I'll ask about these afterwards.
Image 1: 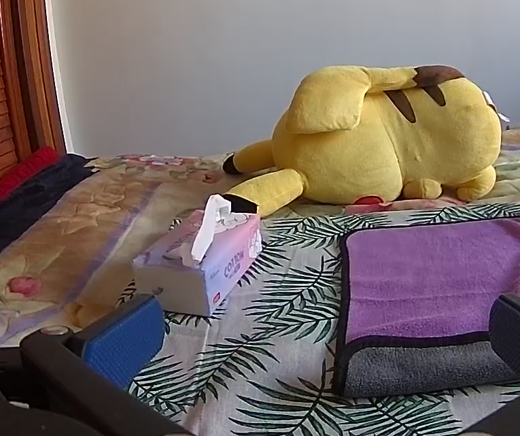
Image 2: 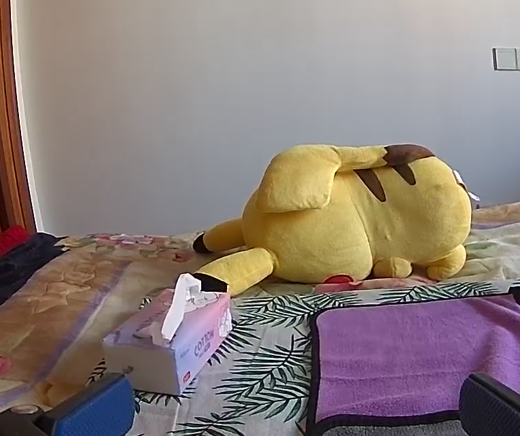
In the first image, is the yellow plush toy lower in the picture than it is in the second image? No
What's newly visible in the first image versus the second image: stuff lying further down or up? Down
